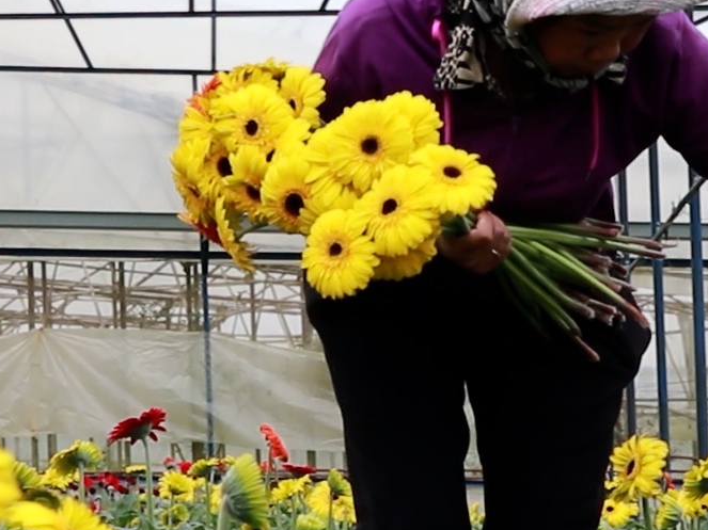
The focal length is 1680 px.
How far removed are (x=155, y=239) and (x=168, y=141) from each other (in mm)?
859

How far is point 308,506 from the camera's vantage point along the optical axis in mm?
4469

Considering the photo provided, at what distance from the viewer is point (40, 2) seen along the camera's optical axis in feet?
42.2

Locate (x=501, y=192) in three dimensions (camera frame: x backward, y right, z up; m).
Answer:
(-1.94, 0.17, 0.08)

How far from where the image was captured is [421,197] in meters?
1.54

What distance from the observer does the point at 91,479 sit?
601 cm

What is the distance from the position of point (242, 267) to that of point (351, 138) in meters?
0.39

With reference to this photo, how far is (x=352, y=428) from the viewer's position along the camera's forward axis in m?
2.03

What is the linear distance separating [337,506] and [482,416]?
5.32 feet

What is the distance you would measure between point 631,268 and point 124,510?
9.63 feet

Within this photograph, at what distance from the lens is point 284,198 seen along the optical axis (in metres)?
1.70

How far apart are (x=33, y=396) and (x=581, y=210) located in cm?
1202

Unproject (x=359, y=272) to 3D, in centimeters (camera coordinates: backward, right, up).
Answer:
(-155, 0, -1)

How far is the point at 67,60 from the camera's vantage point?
13.5 m

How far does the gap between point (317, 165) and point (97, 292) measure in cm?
1261

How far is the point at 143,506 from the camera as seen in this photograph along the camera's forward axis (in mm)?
4700

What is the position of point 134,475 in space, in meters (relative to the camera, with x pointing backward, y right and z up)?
(-6.04, -0.79, -0.76)

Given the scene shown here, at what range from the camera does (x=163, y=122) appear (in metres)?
13.7
